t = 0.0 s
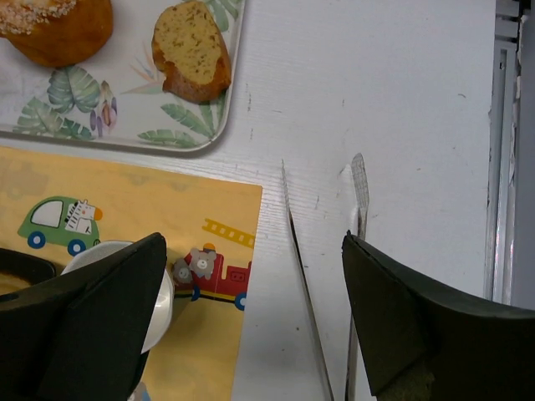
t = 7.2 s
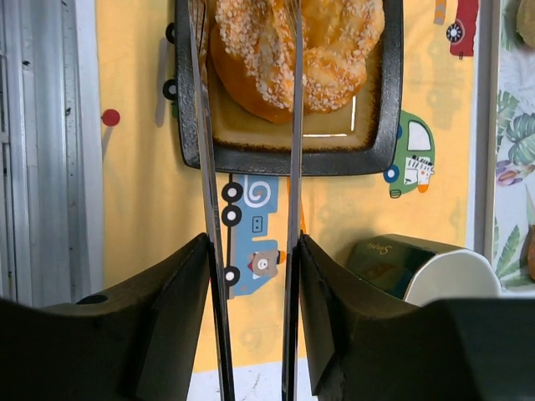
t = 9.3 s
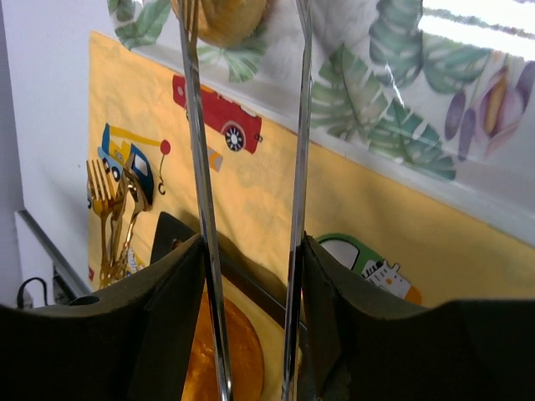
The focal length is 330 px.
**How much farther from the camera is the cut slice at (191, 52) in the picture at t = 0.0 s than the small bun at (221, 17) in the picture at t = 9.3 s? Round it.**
15 centimeters

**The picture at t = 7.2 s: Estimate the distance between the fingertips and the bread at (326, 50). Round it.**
approximately 15 centimeters

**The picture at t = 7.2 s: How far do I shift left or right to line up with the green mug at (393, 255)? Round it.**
10 centimeters to the right

